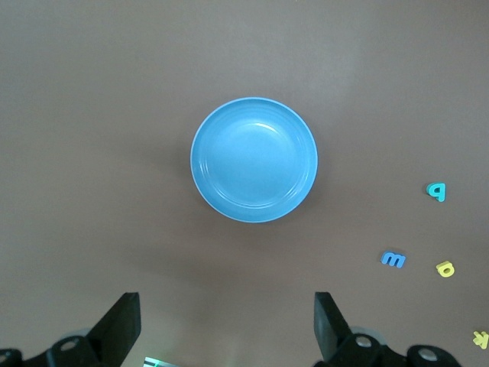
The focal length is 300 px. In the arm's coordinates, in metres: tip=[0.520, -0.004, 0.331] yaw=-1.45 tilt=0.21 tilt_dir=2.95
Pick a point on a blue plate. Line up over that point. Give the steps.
Blue plate: at (254, 154)
Where the gripper would land: (253, 166)
Error right in the image: about 0.000 m
Error up in the image: about 0.019 m
Image right, in the arm's axes = (cos(yaw), sin(yaw)) = (cos(-1.45), sin(-1.45)) = (0.121, -0.993)
Image up, in the arm's axes = (-sin(yaw), cos(yaw)) = (0.993, 0.121)
Move = error right * image right + error up * image up = 0.000 * (0.121, -0.993) + 0.019 * (0.993, 0.121) = (0.019, 0.002) m
New position = tip + move = (0.520, -0.004) + (0.019, 0.002) = (0.539, -0.002) m
Distance to move = sqrt(0.019^2 + 0.002^2) = 0.019 m
Lined up already (within 0.02 m)? 0.019 < 0.02, so yes
